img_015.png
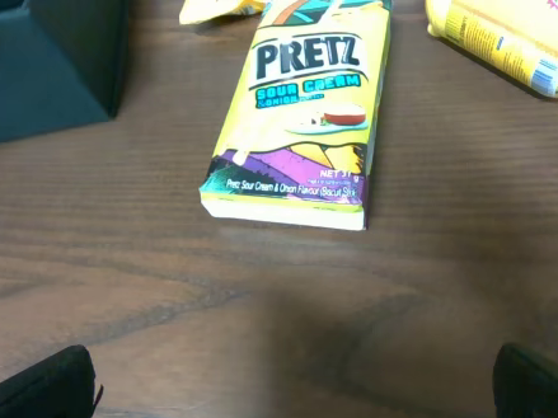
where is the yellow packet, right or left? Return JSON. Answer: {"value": "right"}
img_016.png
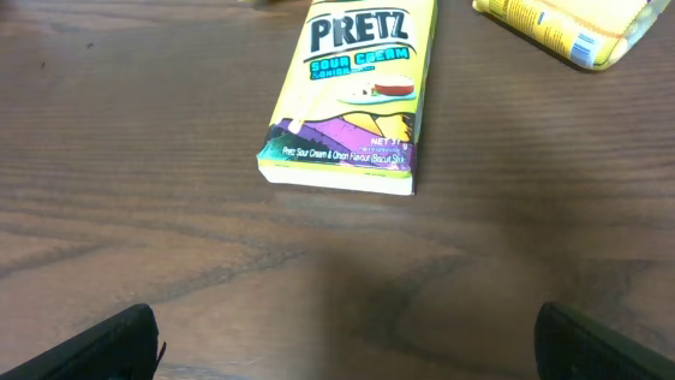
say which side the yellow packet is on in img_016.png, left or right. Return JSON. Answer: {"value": "right"}
